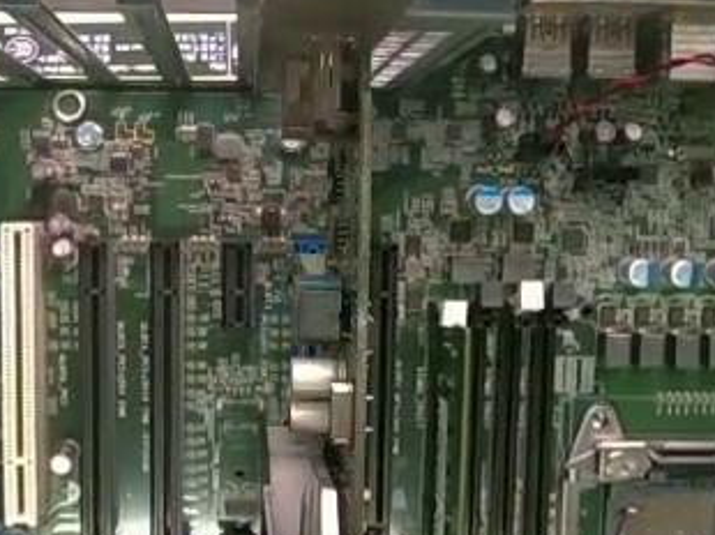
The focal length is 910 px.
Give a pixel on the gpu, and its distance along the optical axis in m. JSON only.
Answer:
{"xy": [307, 492], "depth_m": 0.139}

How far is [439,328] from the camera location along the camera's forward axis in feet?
0.877

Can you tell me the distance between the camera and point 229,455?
0.264 m

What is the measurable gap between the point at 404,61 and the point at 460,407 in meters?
0.111

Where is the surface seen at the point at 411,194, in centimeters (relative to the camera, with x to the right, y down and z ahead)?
(1.5, -2.1, 26.7)

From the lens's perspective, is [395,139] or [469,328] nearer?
[469,328]

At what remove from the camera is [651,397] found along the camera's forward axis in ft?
0.919

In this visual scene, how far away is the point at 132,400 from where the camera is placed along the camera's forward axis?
0.852ft

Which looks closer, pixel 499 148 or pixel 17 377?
pixel 17 377

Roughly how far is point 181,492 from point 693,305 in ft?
0.529

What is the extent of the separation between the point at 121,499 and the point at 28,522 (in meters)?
0.028

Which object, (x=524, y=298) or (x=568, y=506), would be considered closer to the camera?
(x=524, y=298)

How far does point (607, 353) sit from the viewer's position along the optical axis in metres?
0.271

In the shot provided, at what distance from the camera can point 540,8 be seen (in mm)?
239

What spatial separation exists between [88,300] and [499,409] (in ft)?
0.405

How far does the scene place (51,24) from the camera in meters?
0.166

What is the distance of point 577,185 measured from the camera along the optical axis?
272 mm

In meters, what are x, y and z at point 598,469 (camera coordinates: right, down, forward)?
(0.071, 0.060, 0.276)
